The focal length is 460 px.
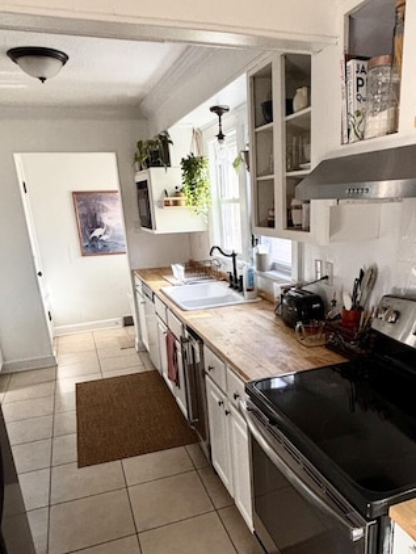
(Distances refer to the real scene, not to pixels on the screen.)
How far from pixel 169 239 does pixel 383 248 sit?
335 centimetres

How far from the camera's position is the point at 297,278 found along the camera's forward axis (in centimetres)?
269

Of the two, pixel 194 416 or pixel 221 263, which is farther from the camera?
pixel 221 263

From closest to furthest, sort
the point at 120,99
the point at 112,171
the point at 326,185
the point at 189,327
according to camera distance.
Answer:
the point at 326,185
the point at 189,327
the point at 120,99
the point at 112,171

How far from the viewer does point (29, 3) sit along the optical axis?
4.49ft

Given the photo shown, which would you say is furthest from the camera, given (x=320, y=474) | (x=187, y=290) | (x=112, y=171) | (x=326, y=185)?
(x=112, y=171)

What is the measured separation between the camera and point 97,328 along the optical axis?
6153 mm

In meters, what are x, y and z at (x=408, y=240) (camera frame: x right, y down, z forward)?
(0.80, -0.13, 1.75)

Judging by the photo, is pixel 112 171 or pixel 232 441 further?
pixel 112 171

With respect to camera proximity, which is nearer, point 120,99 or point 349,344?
point 349,344

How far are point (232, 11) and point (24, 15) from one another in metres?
0.60

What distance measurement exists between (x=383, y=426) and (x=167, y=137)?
11.2 feet

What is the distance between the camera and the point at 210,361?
7.62 ft

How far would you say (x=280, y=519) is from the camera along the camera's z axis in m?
1.48

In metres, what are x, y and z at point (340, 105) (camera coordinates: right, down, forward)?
(0.48, -0.58, 1.66)

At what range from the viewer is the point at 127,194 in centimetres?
491

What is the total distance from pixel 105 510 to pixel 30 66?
8.40 feet

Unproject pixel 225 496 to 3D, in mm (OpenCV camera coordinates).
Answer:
(101, 1245, 2402)

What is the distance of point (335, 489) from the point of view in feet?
3.49

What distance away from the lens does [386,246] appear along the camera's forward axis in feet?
6.21

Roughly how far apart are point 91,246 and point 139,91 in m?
2.38

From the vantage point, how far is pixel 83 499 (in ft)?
8.31

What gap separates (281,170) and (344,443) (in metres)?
1.34
